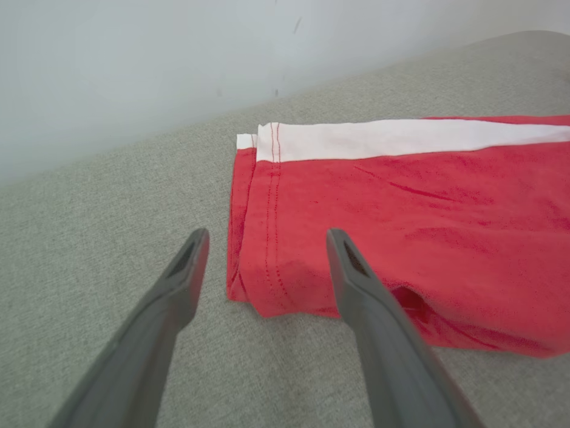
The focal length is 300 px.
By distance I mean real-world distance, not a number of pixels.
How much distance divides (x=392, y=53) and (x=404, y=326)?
52.5 centimetres

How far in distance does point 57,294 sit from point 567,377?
246 mm

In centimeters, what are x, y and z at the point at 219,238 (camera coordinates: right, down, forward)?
(-3.7, 1.4, 16.6)

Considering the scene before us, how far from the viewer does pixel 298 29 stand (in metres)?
0.37

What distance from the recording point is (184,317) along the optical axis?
3.21 inches

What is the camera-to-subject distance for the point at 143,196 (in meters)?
0.19

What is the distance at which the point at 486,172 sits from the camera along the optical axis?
0.20 metres

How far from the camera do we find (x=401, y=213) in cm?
18.3

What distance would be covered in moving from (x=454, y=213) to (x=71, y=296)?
21.9cm

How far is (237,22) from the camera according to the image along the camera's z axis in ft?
1.06

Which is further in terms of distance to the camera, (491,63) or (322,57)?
(322,57)

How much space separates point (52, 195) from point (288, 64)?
33.1 centimetres

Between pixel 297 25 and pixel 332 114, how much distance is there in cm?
19.4

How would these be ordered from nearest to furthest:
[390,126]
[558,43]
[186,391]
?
[186,391] → [390,126] → [558,43]

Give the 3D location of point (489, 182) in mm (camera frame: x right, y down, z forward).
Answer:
(132, -20, 197)

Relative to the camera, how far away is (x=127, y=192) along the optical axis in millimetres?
187

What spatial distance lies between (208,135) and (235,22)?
0.595 feet

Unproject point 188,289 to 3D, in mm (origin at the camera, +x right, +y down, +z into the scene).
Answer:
(-27, 21, 80)

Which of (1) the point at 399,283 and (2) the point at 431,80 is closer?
(1) the point at 399,283

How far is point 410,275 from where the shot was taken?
14.7 cm

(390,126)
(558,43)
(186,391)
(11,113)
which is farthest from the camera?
(558,43)

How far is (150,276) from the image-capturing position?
14.9cm

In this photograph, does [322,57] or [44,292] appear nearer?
[44,292]
